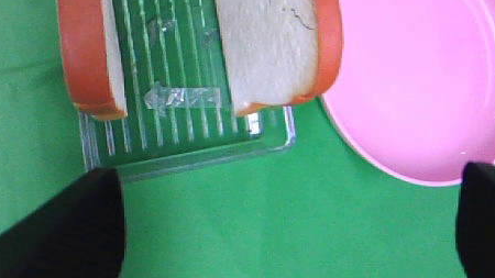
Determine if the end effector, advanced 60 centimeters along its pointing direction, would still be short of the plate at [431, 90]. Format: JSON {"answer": false}
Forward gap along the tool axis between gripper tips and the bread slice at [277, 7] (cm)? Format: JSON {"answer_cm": 21.3}
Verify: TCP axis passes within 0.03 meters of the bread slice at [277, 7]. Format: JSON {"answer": true}
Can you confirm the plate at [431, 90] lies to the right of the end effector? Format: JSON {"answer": true}
